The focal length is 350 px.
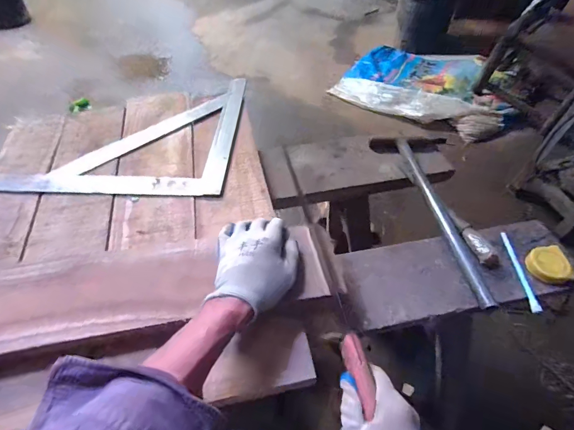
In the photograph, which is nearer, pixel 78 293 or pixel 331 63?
pixel 78 293

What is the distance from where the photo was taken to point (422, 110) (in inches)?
61.21

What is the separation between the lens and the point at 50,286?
1.509 ft

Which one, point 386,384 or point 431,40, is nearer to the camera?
point 386,384

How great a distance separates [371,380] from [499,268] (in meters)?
0.32

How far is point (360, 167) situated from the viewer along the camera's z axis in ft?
2.33

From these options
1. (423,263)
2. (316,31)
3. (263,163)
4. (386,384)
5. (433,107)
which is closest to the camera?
(386,384)

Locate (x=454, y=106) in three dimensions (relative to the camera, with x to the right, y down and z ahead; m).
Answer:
(0.731, -0.473, 1.515)

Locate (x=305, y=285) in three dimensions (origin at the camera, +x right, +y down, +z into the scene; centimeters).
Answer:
(2.5, 9.3, 45.8)

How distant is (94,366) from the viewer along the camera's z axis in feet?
0.96

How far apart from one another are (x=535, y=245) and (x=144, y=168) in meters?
0.69

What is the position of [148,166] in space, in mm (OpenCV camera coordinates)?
(-266, -94, 666)

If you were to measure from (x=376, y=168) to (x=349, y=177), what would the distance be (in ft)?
0.20

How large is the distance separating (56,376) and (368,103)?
1581mm

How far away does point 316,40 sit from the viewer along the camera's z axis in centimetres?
198.6

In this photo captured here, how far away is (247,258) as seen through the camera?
437 mm

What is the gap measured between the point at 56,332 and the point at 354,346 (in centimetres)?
36.1

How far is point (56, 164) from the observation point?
2.207 ft

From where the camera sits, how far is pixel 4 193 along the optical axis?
625 millimetres

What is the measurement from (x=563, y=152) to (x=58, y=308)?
151.9 cm

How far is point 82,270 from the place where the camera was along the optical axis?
481 mm

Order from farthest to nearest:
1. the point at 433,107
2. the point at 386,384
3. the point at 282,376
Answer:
the point at 433,107
the point at 282,376
the point at 386,384

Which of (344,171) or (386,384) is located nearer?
(386,384)
